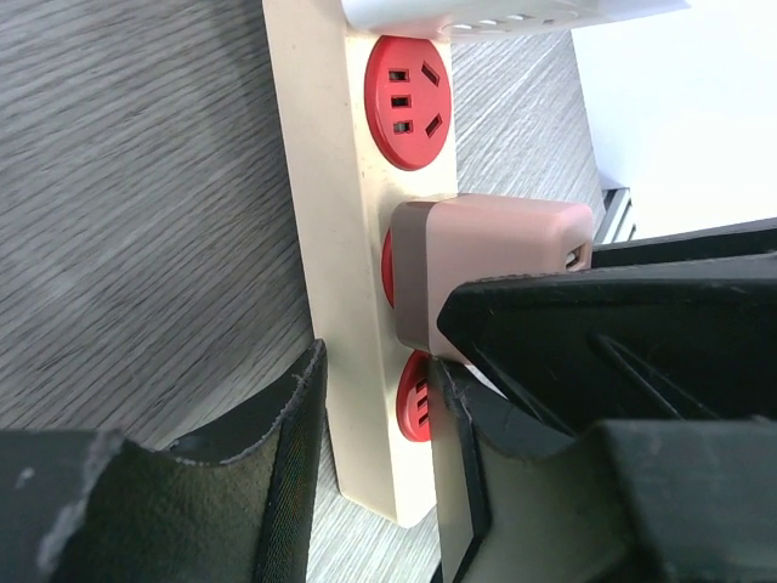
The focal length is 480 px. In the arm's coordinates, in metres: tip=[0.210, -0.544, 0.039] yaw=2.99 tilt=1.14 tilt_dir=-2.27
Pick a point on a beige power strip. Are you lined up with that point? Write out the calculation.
Beige power strip: at (346, 188)
Going straight down, the gripper lands at: (379, 352)
Offset right in the image ~ -0.025 m
Offset up in the image ~ 0.046 m
Image right, in the arm's axes = (cos(yaw), sin(yaw)) = (cos(2.99), sin(2.99)) = (-0.989, 0.151)
Image up, in the arm's axes = (-sin(yaw), cos(yaw)) = (-0.151, -0.989)
Move = offset right * image right + offset up * image up = -0.025 * (-0.989, 0.151) + 0.046 * (-0.151, -0.989) = (0.018, -0.049) m
Target = tip + move = (0.210, -0.544) + (0.018, -0.049) = (0.228, -0.593) m
Length of the move = sqrt(0.018**2 + (-0.049)**2) = 0.052 m
Lined up (within 0.02 m)? 0.052 >= 0.02, so no
